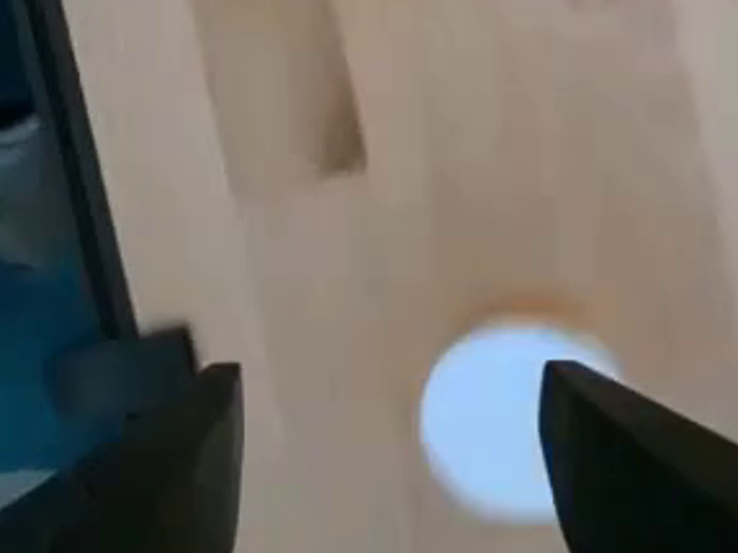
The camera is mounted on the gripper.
line length the spot at (75, 492) to the white-capped bottle at (505, 423) (metres): 0.138
proximity winner the spot at (507, 312) vs the white-capped bottle at (505, 423): white-capped bottle at (505, 423)
the spot at (379, 392) ↔ the spot at (325, 181) distance (metres): 0.069
distance from the spot at (507, 312) to the spot at (65, 158) (metres): 0.158
